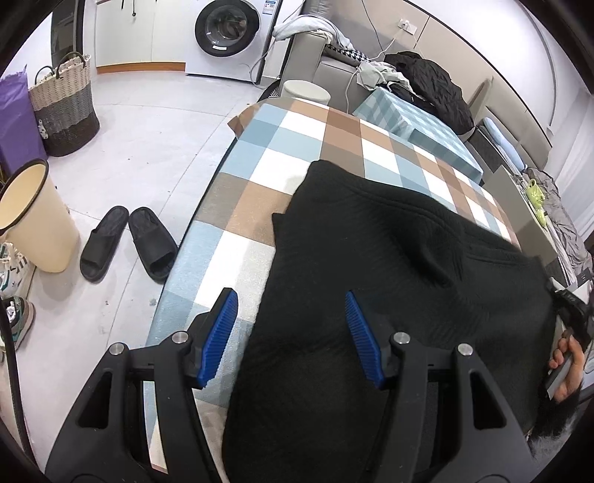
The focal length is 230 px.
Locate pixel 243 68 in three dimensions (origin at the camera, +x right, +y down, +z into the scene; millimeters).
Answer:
(-431, -1534, 1698)

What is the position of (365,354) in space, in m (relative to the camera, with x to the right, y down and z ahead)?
(0.029, 0.047, 0.077)

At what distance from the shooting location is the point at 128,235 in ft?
2.507

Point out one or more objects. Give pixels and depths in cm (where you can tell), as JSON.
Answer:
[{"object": "woven basket", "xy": [64, 108]}, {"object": "washing machine", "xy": [230, 33]}, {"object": "smaller checked table", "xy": [419, 123]}, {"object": "black knit garment", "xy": [390, 260], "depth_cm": 21.1}, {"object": "cream bin", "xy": [33, 219]}]

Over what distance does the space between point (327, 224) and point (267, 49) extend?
2080 millimetres

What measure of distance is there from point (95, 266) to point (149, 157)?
685 mm

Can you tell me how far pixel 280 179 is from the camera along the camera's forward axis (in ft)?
0.885

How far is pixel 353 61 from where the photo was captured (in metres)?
1.406

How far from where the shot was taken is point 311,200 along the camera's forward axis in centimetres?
23.0

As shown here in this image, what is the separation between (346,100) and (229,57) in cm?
116.8

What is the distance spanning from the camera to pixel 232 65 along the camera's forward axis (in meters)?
1.673

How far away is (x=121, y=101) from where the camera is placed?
1.316 metres

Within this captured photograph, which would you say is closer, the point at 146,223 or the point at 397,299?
the point at 397,299

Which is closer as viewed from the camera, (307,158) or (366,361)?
(366,361)

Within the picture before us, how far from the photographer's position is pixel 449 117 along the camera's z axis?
4.161 feet

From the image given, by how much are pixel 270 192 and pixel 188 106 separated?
5.422 feet

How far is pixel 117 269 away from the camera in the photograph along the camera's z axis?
0.678 m

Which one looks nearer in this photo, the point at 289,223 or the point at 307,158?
the point at 289,223
